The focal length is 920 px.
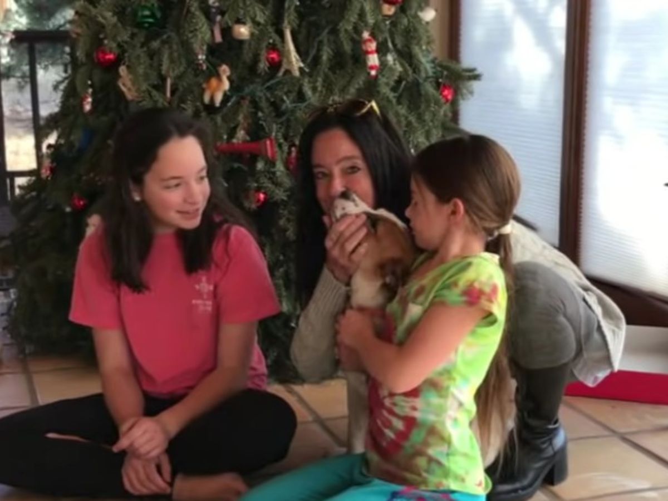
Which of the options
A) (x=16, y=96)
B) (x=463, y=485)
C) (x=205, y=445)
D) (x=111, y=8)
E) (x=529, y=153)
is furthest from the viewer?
(x=16, y=96)

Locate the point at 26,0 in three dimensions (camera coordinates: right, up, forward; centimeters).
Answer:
(-132, 107, 397)

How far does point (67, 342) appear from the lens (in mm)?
2928

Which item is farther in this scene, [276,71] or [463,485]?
[276,71]

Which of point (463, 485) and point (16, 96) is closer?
point (463, 485)

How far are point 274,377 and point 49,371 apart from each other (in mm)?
695

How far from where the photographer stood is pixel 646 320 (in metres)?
2.96

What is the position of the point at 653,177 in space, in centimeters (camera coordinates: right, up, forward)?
(100, 23, 289)

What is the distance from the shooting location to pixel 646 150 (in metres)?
2.91

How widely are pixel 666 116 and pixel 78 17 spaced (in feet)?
5.75

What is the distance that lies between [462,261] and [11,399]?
1.54 meters

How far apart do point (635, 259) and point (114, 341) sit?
181 centimetres

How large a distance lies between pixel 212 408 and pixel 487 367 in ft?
2.01

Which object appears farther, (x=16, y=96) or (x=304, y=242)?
(x=16, y=96)

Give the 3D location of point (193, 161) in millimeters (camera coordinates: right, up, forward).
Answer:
(-274, 174, 1801)

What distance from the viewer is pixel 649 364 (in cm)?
260

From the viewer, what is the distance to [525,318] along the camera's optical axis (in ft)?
5.94

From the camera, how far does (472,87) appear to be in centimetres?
289

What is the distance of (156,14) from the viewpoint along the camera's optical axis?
2434 millimetres

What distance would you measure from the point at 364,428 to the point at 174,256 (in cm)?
52

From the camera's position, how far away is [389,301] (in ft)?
5.28

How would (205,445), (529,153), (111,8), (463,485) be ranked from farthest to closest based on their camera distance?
(529,153)
(111,8)
(205,445)
(463,485)

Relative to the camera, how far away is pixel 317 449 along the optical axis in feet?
7.06
